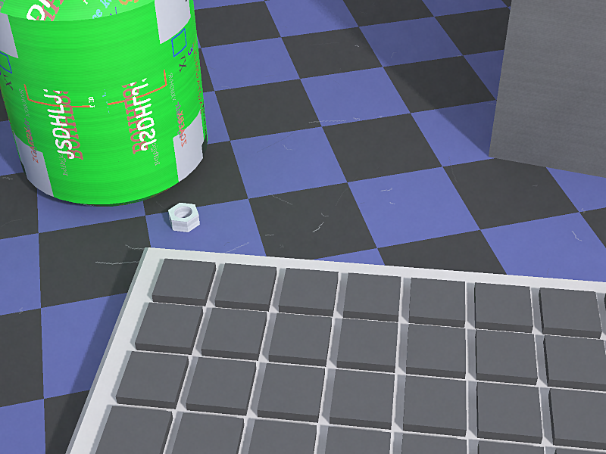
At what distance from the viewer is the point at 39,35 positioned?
0.897ft

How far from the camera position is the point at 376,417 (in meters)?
0.232

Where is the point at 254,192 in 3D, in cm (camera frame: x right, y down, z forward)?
(-1.8, -1.3, 33.0)

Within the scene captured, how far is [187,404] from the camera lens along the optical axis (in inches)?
9.32

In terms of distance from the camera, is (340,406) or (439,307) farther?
(439,307)

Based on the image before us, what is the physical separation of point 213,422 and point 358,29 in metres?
0.241

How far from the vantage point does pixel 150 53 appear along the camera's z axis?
0.287 metres

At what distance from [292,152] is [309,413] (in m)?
0.138

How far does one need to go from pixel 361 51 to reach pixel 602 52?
128 mm

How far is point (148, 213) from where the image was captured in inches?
12.66

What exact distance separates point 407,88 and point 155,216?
0.414 ft

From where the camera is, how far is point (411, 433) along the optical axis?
9.13 inches

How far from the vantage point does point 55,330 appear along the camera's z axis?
280 millimetres

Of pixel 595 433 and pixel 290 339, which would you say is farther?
pixel 290 339

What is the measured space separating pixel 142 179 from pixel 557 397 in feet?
0.517

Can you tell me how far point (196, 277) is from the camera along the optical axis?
0.893 feet

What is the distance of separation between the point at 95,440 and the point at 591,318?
141 mm

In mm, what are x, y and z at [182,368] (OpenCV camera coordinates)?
(-33, 39, 245)

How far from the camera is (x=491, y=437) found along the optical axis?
23.0 centimetres

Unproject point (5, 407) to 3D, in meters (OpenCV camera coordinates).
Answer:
(-0.085, 0.052, 0.258)
